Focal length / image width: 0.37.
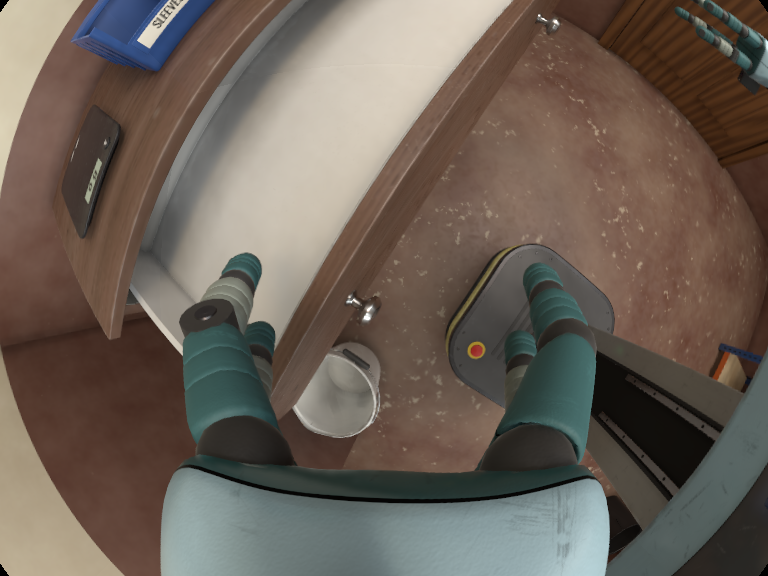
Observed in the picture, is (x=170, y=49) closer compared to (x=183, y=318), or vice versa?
(x=183, y=318)

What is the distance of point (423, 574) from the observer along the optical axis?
0.062 ft

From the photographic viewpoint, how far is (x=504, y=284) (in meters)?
0.690

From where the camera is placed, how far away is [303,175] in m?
0.337

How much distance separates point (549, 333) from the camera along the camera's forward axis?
0.072m

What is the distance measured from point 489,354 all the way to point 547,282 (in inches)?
26.60

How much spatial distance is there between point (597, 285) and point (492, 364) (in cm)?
56.7

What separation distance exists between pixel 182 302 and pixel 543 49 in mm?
1527

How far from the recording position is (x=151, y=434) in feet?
1.544

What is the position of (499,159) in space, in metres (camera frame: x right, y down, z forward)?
(0.412, -0.458, 0.888)

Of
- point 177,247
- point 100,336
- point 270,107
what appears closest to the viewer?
point 270,107

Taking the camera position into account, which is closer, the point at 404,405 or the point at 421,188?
the point at 421,188

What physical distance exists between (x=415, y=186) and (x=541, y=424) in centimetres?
23.6

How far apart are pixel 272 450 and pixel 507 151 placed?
1.090 metres

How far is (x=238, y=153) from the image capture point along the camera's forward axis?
35.3 centimetres

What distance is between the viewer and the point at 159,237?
394mm

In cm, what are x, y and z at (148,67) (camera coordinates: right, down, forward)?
(-30.3, -28.4, 19.5)

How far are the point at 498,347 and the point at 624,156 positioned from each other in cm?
97.6

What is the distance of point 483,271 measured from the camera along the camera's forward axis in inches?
33.06

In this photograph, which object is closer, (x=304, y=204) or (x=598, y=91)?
(x=304, y=204)

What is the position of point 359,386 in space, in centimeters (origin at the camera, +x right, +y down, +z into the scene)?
(-9.3, 37.4, 103.5)

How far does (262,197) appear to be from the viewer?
1.148ft

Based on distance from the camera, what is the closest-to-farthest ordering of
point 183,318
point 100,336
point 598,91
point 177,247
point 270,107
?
1. point 183,318
2. point 270,107
3. point 177,247
4. point 100,336
5. point 598,91
